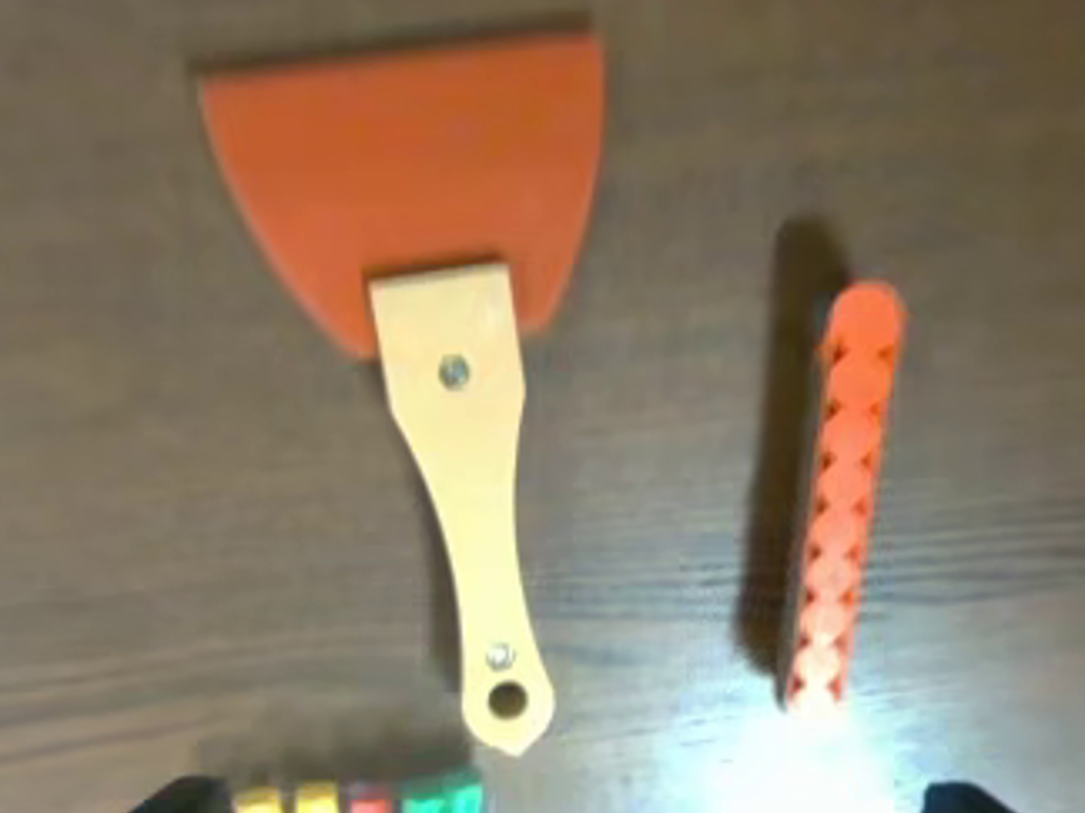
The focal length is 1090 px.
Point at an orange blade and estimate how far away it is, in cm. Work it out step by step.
Location: (413, 158)
Endpoints: (247, 220), (593, 179)
Size in pixels = sqrt((593 - 247)^2 + (220 - 179)^2) = 348 px
Actual size: about 8.6 cm
Distance from the camera = focal length * actual size / size in pixels = 1090 * 8.6 / 348 = 26.9 cm
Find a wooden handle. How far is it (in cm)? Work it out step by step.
Location: (443, 309)
Endpoints: (438, 271), (509, 754)
Size in pixels = sqrt((509 - 438)^2 + (754 - 271)^2) = 488 px
Actual size: about 13.0 cm
Distance from the camera = focal length * actual size / size in pixels = 1090 * 13.0 / 488 = 29.0 cm
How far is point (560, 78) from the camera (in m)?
0.269
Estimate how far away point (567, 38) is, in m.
0.273
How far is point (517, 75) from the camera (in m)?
0.268
